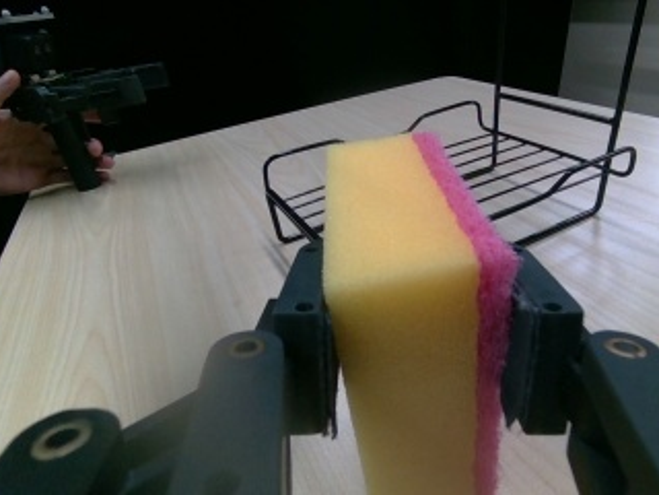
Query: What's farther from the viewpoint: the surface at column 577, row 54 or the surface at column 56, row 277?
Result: The surface at column 577, row 54
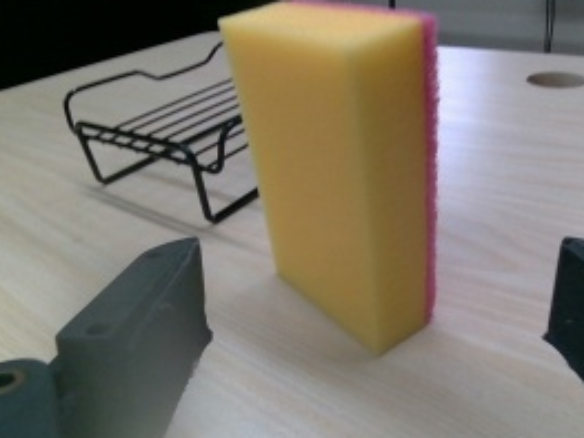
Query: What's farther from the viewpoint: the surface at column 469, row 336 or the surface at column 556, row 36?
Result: The surface at column 556, row 36
